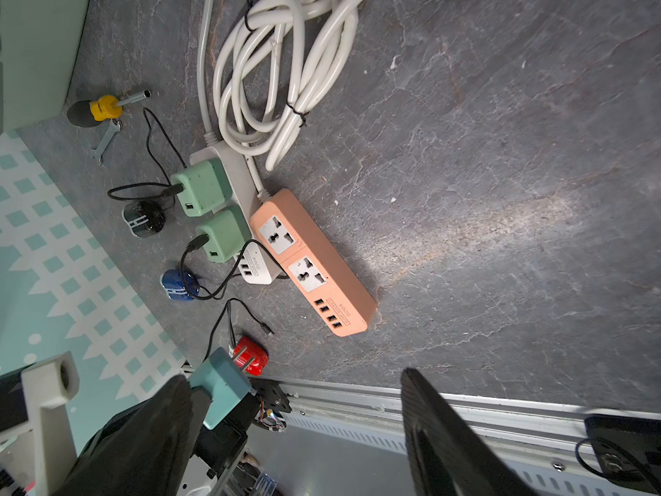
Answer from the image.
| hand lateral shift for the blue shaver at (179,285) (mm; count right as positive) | -197 |
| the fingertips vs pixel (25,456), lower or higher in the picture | higher |
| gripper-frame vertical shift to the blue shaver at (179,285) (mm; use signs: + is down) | 190 |
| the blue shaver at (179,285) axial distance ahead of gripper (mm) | 331 |
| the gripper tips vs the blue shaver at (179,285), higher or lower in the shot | lower |
